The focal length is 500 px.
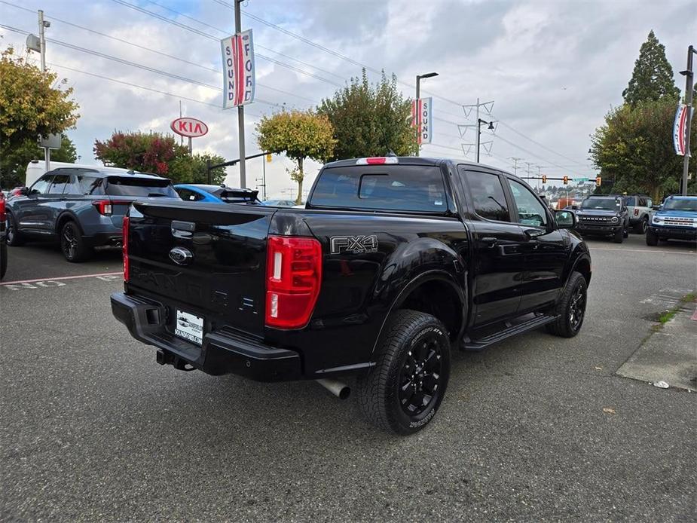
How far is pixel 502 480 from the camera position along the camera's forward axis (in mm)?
2578

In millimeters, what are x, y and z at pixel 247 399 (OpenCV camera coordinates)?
(-704, 964, 3455)

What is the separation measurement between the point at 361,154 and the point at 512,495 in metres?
25.8

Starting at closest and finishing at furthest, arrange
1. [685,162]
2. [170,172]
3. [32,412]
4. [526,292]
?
[32,412] → [526,292] → [685,162] → [170,172]

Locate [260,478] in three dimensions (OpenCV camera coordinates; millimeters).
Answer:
(-451, 1112, 2535)

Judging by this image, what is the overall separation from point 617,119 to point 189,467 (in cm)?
3123

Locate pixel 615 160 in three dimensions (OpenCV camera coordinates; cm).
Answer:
(1510, -572, 2798)

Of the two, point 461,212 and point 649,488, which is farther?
point 461,212

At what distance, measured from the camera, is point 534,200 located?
4.73m

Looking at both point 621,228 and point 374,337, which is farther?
point 621,228

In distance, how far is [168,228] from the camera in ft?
9.81

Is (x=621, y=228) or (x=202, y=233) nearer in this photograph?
(x=202, y=233)

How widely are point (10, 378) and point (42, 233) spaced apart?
21.9ft

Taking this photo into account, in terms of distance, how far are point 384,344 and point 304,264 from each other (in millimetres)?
747

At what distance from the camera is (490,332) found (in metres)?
3.89

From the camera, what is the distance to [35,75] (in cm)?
1520

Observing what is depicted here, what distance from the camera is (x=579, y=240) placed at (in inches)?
210

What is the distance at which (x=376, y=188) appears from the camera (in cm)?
402

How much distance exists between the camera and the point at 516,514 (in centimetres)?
231

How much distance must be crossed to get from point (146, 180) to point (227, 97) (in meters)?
8.64

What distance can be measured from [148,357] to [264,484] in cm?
222

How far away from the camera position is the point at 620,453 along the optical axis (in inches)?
114

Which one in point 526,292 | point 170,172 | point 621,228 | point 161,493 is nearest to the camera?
point 161,493
